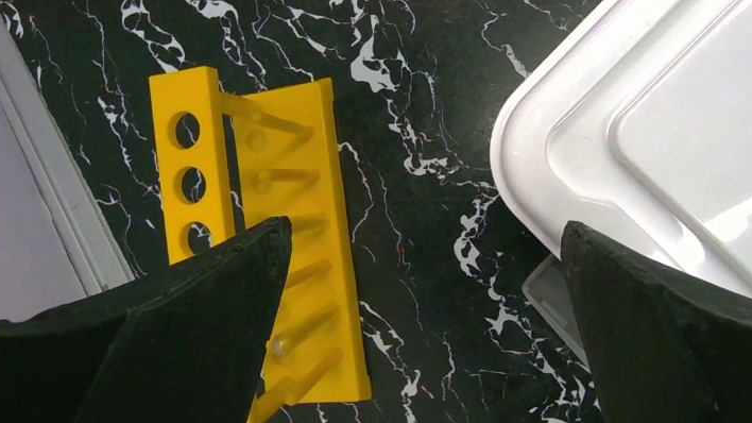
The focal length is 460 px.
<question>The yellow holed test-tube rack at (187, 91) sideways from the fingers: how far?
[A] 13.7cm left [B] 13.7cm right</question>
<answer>A</answer>
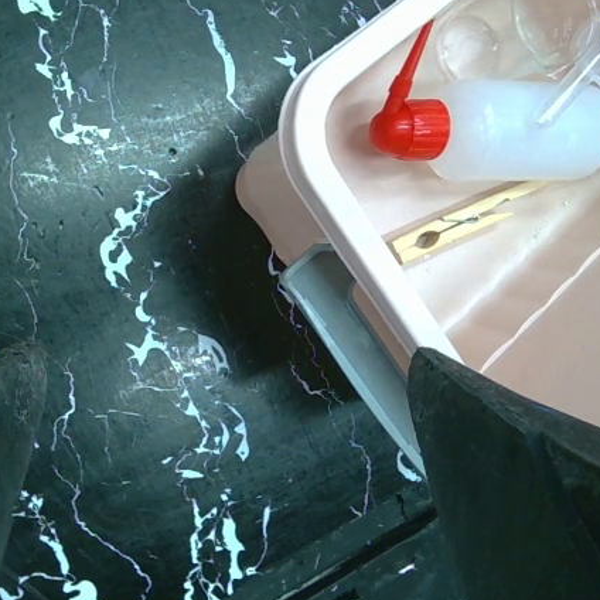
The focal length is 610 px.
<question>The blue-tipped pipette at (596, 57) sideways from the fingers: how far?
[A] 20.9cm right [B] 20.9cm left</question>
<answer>A</answer>
